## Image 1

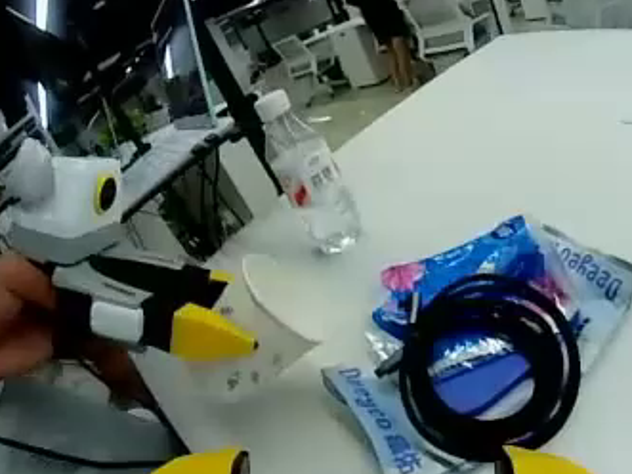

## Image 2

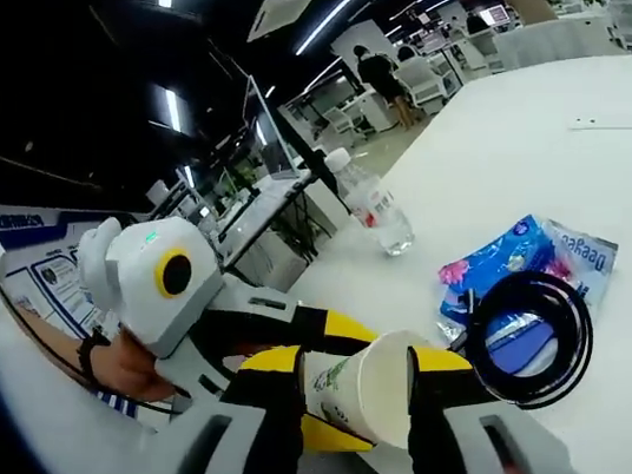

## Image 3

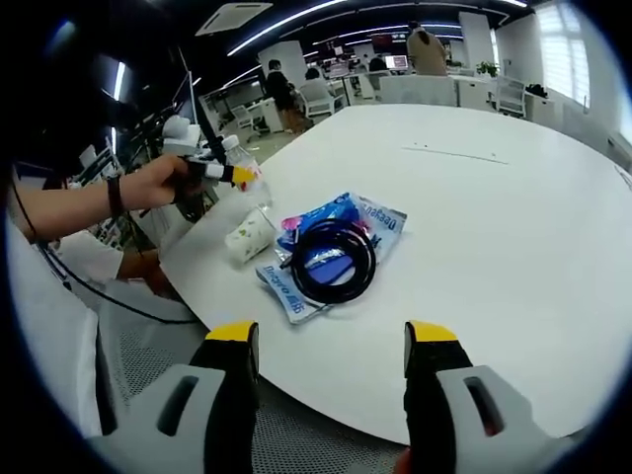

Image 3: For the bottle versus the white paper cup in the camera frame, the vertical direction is up.
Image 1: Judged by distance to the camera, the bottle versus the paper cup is farther.
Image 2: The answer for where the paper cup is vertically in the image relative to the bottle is down.
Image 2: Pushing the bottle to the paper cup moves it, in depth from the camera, closer
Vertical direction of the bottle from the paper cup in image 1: up
